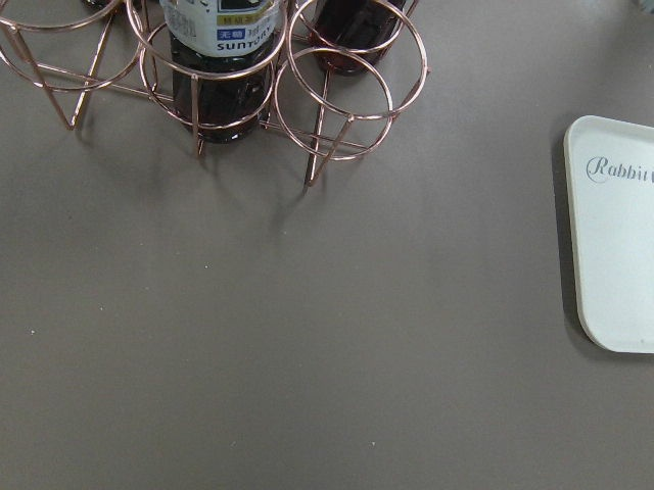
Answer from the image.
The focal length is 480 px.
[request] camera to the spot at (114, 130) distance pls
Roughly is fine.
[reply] approx. 14 in
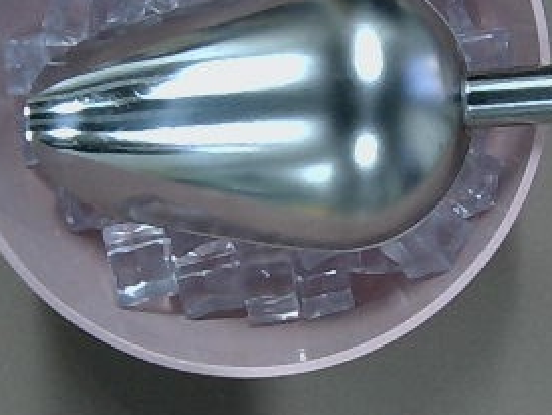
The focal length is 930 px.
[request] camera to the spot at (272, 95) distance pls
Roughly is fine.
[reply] approx. 12 in
